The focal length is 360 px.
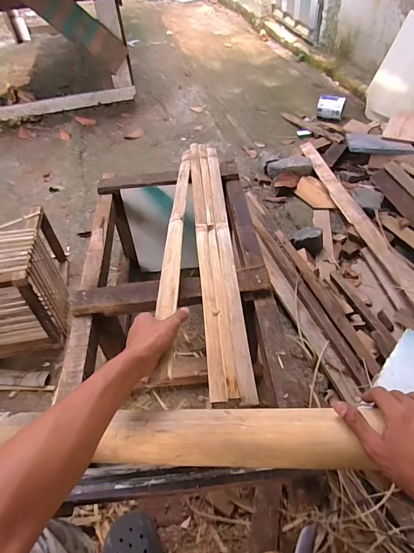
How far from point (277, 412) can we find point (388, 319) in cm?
72.9

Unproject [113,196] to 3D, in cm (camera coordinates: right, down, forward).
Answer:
(-27.0, -23.1, 102.6)

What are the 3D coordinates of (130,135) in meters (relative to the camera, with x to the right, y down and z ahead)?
(-0.437, -0.804, 2.026)

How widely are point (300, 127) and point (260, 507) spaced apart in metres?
1.70

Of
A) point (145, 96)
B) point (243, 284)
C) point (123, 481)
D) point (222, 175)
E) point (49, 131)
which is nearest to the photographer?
point (123, 481)

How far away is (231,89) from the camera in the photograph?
2258mm

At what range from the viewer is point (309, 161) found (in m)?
1.55

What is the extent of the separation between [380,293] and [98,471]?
933 mm

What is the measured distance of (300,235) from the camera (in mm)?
1257

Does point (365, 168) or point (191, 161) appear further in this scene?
point (365, 168)

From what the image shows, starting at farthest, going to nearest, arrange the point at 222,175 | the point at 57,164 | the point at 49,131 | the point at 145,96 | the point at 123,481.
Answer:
the point at 145,96 > the point at 49,131 > the point at 57,164 > the point at 222,175 > the point at 123,481

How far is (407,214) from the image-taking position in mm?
1195

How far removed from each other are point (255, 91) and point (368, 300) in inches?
65.77

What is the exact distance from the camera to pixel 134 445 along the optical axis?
47.4cm

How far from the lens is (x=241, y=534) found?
759 millimetres

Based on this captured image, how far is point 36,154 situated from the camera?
193.1 cm

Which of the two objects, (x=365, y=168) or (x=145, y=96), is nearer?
(x=365, y=168)

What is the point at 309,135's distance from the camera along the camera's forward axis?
1767mm

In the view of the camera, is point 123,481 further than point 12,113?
No

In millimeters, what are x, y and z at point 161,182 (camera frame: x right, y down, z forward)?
(-130, -269, 1014)

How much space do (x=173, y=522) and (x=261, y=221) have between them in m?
0.94

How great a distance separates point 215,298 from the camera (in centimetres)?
69.6

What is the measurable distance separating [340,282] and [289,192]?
55.1 centimetres
